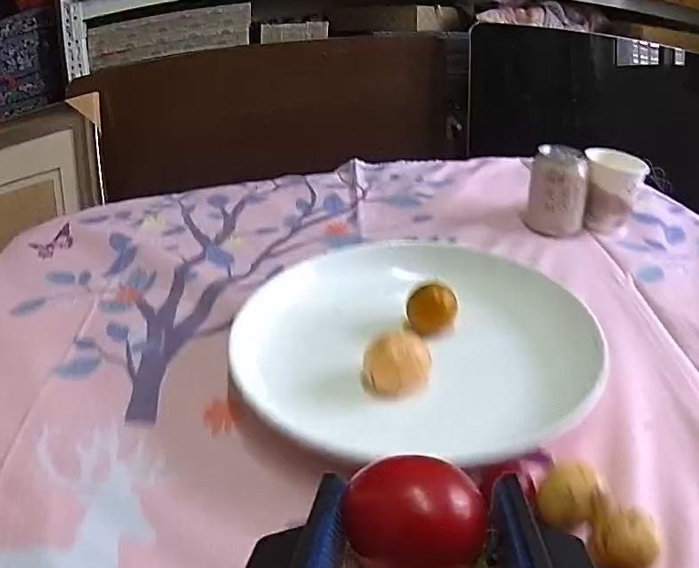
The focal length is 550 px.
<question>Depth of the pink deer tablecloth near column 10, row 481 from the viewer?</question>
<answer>28.5 centimetres</answer>
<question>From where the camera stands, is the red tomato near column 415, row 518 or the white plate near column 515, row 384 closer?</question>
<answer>the red tomato</answer>
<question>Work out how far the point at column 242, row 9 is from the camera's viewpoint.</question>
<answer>116.1 centimetres</answer>
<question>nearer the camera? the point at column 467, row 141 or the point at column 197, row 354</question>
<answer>the point at column 197, row 354</answer>
